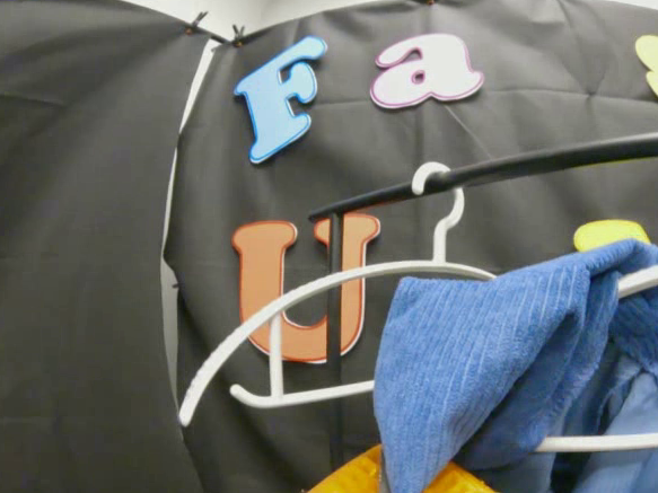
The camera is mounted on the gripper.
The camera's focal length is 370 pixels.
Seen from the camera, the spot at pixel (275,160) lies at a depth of 71.5 centimeters.
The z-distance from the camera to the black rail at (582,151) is 16.2 centimeters.
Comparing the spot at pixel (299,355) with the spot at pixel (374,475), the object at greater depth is the spot at pixel (299,355).
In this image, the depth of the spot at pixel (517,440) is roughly 11.0 centimeters.
